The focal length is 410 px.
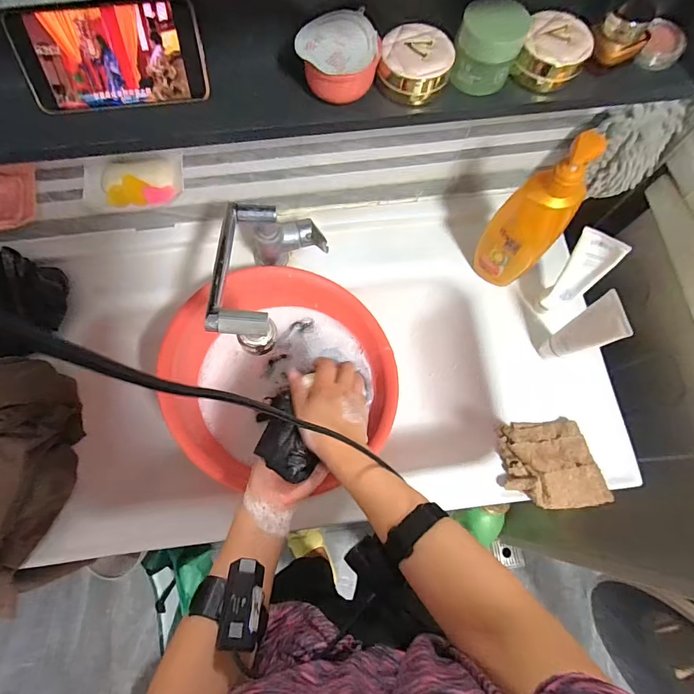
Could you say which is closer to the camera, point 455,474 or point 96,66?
point 96,66

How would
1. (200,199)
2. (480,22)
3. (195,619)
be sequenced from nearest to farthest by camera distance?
(195,619)
(480,22)
(200,199)

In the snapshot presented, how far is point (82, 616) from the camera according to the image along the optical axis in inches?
42.57

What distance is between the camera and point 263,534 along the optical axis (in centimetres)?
42.0

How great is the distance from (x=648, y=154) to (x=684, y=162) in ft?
0.162

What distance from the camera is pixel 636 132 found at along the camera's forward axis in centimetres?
57.7

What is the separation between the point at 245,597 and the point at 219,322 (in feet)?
0.905

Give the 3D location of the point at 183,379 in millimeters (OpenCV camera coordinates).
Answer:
(-253, 52, 599)

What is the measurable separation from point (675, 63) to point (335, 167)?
0.391 m

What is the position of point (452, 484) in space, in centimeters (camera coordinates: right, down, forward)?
(15.9, 21.6, 63.3)

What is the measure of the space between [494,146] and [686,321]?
1.203 ft

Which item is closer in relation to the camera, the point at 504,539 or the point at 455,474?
the point at 455,474

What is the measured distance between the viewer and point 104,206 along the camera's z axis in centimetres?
51.1

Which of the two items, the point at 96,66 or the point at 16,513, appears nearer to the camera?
the point at 96,66

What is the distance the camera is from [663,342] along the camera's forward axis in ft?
2.195

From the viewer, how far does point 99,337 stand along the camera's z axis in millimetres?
695

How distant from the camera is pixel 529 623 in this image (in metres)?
0.312

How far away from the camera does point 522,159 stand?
690mm

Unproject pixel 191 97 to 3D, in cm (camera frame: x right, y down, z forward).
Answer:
(-16.0, -24.9, 41.5)

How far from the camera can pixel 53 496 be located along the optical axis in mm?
503

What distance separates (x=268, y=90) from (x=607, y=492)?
0.672 m

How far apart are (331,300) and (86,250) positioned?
421 mm

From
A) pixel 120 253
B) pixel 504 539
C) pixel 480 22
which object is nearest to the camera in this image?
pixel 480 22
